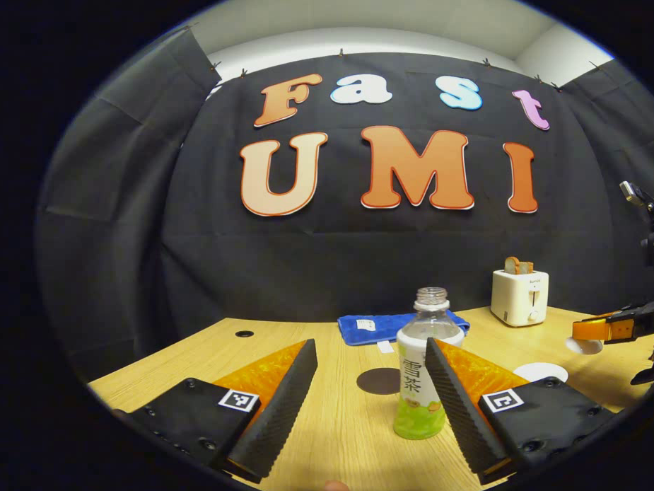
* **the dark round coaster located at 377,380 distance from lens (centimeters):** 32.1
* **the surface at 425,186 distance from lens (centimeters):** 64.6
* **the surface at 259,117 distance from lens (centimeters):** 72.7
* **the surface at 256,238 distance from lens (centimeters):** 69.3
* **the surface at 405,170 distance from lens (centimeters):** 64.9
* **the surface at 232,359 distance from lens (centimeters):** 41.5
